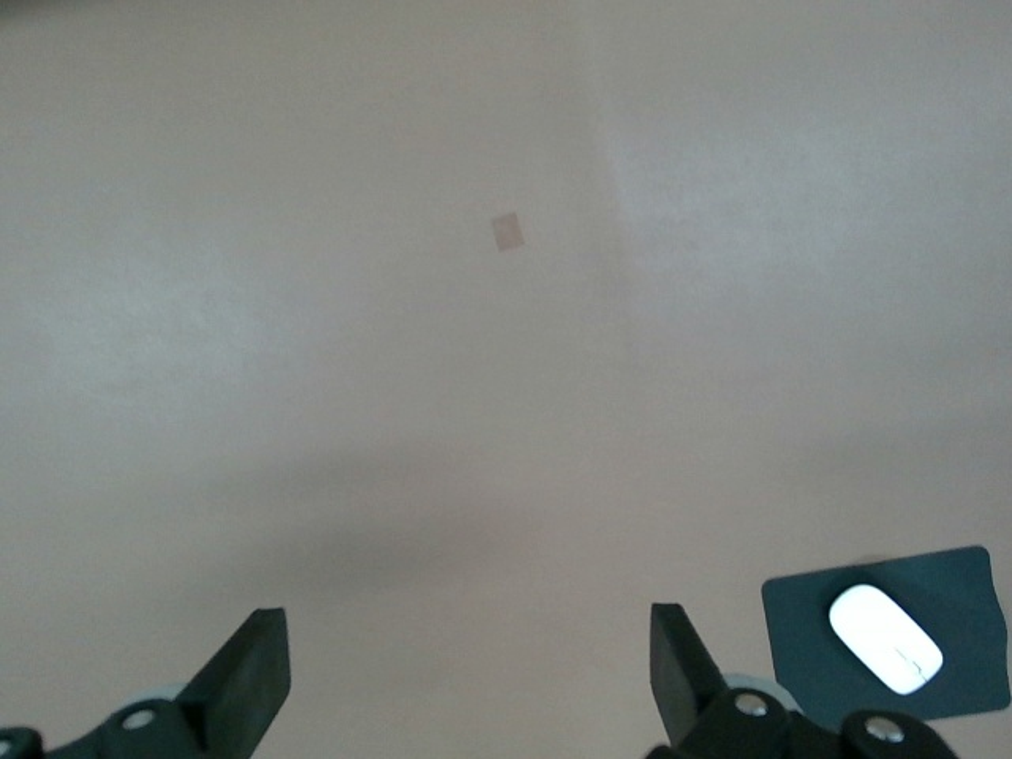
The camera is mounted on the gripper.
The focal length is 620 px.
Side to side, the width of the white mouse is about 6 centimetres.
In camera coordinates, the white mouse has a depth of 54 centimetres.
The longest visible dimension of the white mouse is 11 centimetres.
